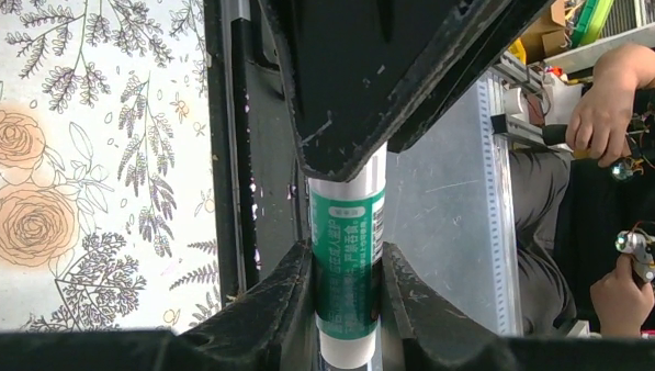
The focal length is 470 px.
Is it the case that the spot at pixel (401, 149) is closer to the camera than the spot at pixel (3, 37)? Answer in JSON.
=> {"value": true}
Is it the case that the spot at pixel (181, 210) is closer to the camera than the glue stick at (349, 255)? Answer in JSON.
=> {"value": false}
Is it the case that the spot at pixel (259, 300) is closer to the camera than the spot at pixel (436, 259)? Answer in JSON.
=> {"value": true}
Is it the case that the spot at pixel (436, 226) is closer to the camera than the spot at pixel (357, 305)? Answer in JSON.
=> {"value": false}
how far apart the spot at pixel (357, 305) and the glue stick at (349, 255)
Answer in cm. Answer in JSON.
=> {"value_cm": 1.7}
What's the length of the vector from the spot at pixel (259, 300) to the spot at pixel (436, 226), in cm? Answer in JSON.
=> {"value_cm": 48.5}
